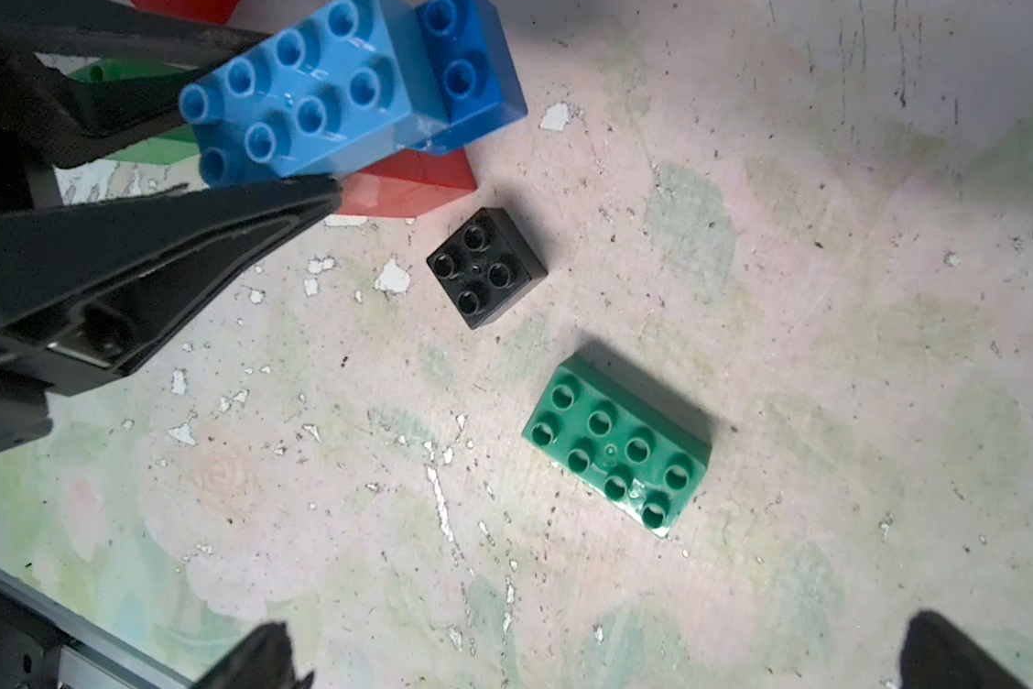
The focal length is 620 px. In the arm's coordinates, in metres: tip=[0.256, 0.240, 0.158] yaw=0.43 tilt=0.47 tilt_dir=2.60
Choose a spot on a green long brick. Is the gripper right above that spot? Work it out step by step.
Green long brick: at (614, 459)
Going straight down, the gripper lands at: (693, 401)
Error right in the picture ≈ -0.027 m
Error up in the picture ≈ -0.017 m
Picture right, in the arm's axes = (cos(yaw), sin(yaw)) = (cos(0.43), sin(0.43)) = (0.909, 0.417)
Picture up, in the arm's axes = (-sin(yaw), cos(yaw)) = (-0.417, 0.909)
Move = error right × picture right + error up × picture up = -0.027 × (0.909, 0.417) + (-0.017) × (-0.417, 0.909) = (-0.017, -0.027) m
New position = tip + move = (0.256, 0.240) + (-0.017, -0.027) = (0.239, 0.213) m
Length of the move = √((-0.017)² + (-0.027)²) = 0.032 m
Lined up (within 0.02 m)? 0.032 ≥ 0.02, so no
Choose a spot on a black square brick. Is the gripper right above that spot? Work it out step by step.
Black square brick: at (483, 264)
Going straight down, the gripper lands at: (693, 401)
Error right in the picture ≈ -0.078 m
Error up in the picture ≈ 0.048 m
Picture right, in the arm's axes = (cos(yaw), sin(yaw)) = (cos(0.43), sin(0.43)) = (0.909, 0.417)
Picture up, in the arm's axes = (-sin(yaw), cos(yaw)) = (-0.417, 0.909)
Move = error right × picture right + error up × picture up = -0.078 × (0.909, 0.417) + 0.048 × (-0.417, 0.909) = (-0.091, 0.011) m
New position = tip + move = (0.256, 0.240) + (-0.091, 0.011) = (0.165, 0.251) m
Length of the move = √((-0.091)² + 0.011²) = 0.092 m
Lined up (within 0.02 m)? 0.092 ≥ 0.02, so no
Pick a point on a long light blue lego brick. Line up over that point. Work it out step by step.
Long light blue lego brick: at (306, 96)
Going straight down, the gripper lands at: (693, 401)
Error right in the picture ≈ -0.083 m
Error up in the picture ≈ 0.089 m
Picture right, in the arm's axes = (cos(yaw), sin(yaw)) = (cos(0.43), sin(0.43)) = (0.909, 0.417)
Picture up, in the arm's axes = (-sin(yaw), cos(yaw)) = (-0.417, 0.909)
Move = error right × picture right + error up × picture up = -0.083 × (0.909, 0.417) + 0.089 × (-0.417, 0.909) = (-0.113, 0.046) m
New position = tip + move = (0.256, 0.240) + (-0.113, 0.046) = (0.143, 0.286) m
Length of the move = √((-0.113)² + 0.046²) = 0.122 m
Already lined up (within 0.02 m)? 0.122 ≥ 0.02, so no
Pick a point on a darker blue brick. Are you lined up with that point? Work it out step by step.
Darker blue brick: at (469, 69)
Going straight down, the gripper lands at: (693, 401)
Error right in the picture ≈ -0.051 m
Error up in the picture ≈ 0.098 m
Picture right, in the arm's axes = (cos(yaw), sin(yaw)) = (cos(0.43), sin(0.43)) = (0.909, 0.417)
Picture up, in the arm's axes = (-sin(yaw), cos(yaw)) = (-0.417, 0.909)
Move = error right × picture right + error up × picture up = -0.051 × (0.909, 0.417) + 0.098 × (-0.417, 0.909) = (-0.087, 0.068) m
New position = tip + move = (0.256, 0.240) + (-0.087, 0.068) = (0.169, 0.308) m
Length of the move = √((-0.087)² + 0.068²) = 0.110 m
Lined up (within 0.02 m)? 0.110 ≥ 0.02, so no
